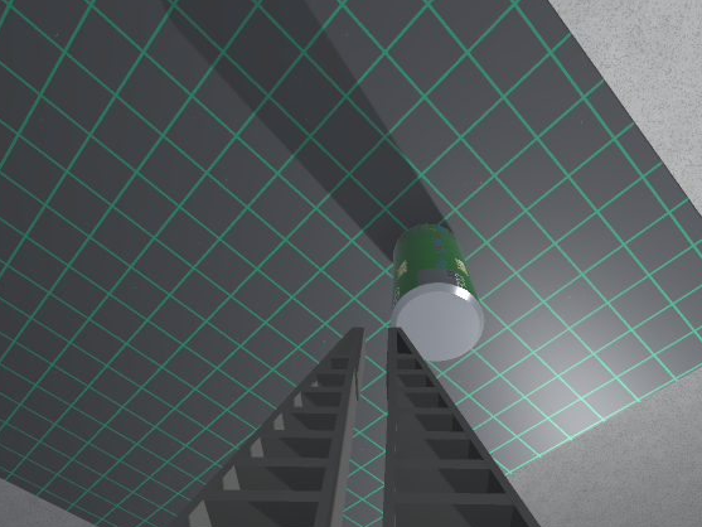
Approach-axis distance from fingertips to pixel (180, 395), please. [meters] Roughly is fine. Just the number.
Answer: 0.22
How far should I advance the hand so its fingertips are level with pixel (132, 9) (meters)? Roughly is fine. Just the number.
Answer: 0.21
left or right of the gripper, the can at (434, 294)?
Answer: right
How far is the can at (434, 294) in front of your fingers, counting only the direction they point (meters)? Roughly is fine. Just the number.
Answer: 0.09
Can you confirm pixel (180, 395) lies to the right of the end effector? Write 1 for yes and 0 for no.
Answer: 0
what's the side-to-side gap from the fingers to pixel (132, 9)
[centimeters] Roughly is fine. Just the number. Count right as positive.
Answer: -20
